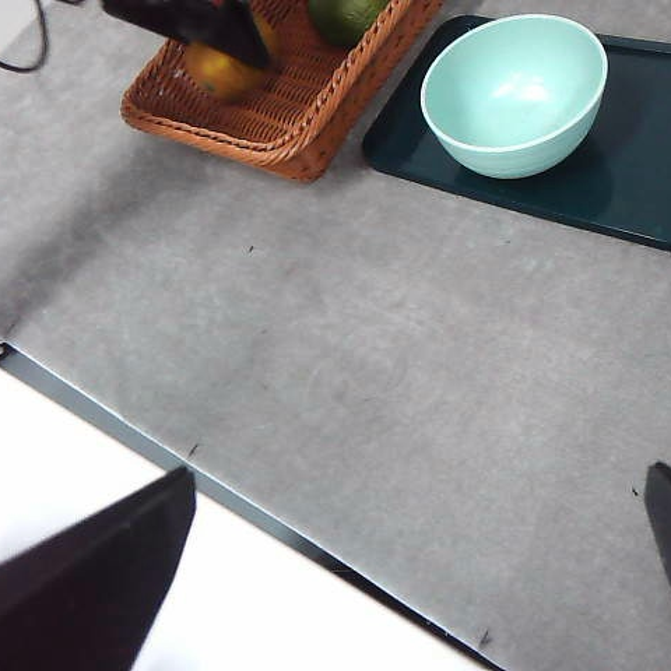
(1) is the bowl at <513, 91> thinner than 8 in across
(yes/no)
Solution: yes
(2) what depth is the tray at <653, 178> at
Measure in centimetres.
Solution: 41.2
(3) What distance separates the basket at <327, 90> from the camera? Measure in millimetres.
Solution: 445
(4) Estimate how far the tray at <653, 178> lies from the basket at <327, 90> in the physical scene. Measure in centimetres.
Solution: 23.1
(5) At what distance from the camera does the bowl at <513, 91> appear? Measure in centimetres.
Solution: 46.0
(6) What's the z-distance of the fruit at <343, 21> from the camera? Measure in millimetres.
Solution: 503
